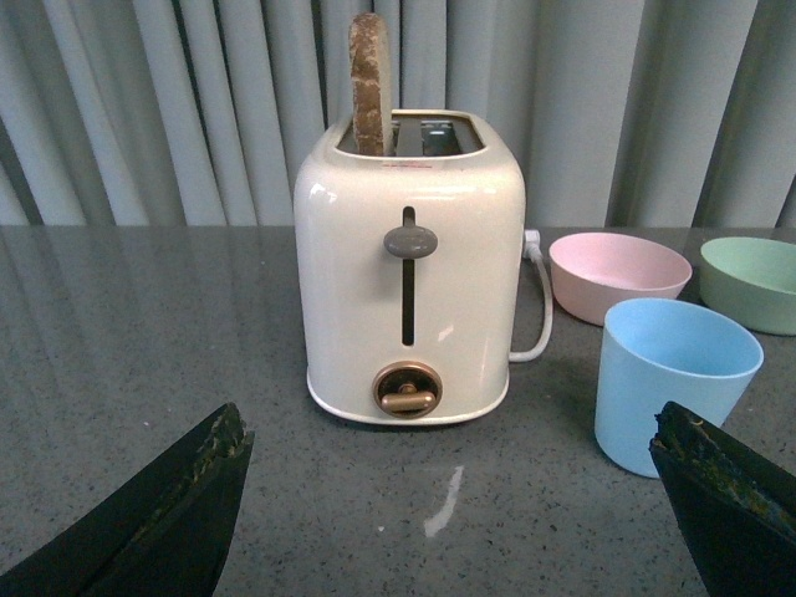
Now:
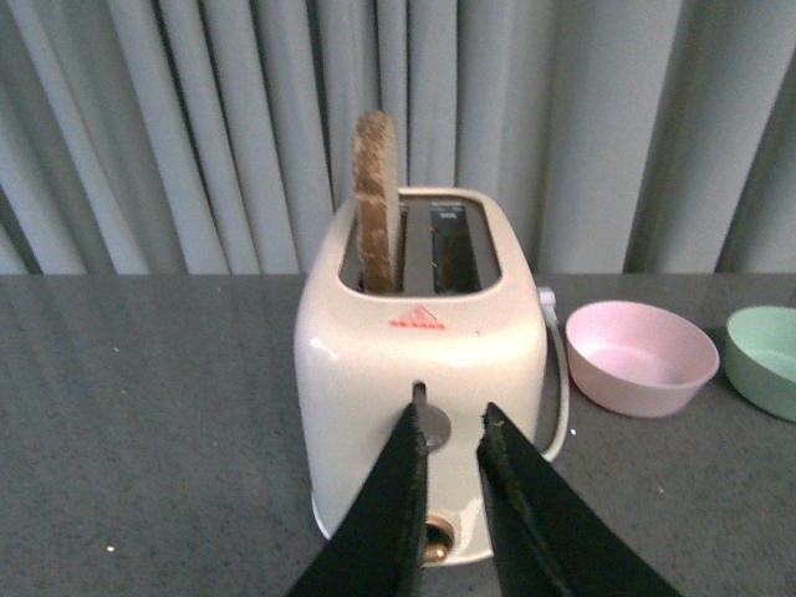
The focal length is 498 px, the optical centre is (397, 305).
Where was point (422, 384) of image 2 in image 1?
[411, 211]
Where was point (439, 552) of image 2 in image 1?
[427, 398]
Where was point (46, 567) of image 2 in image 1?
[52, 435]
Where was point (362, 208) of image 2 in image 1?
[358, 89]
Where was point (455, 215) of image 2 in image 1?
[444, 132]
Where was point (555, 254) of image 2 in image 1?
[542, 206]
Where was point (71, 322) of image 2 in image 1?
[73, 260]
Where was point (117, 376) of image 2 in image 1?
[118, 299]
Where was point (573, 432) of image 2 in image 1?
[556, 339]
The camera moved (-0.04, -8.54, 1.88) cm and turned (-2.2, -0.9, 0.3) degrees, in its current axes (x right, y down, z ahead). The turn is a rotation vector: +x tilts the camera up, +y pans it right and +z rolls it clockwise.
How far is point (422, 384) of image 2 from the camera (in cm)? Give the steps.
Same point in image 1: (411, 211)
Lens distortion: small
Without the rotation = (411, 211) rotated by (2.2, 0.9, -0.3) degrees = (418, 191)
Disparity in y = 191 − 384 = -193 px
Pixels from centre = 191 − 305 = -114 px
Depth = (focal length × move down − pixels from centre × move ahead) ÷ disparity = (498 × (-8.54) − (-114) × 1.88) ÷ (-193) = (-4252.92 − (-214.32)) ÷ (-193) = -4038.6 ÷ (-193) = 20.9 cm
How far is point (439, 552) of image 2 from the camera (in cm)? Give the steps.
Same point in image 1: (427, 398)
Lens distortion: small
Without the rotation = (427, 398) rotated by (2.2, 0.9, -0.3) degrees = (435, 378)
Disparity in y = 378 − 552 = -174 px
Pixels from centre = 378 − 305 = 73 px
Depth = (focal length × move down − pixels from centre × move ahead) ÷ disparity = (498 × (-8.54) − 73 × 1.88) ÷ (-174) = (-4252.92 − 137.24) ÷ (-174) = -4390.16 ÷ (-174) = 25.2 cm
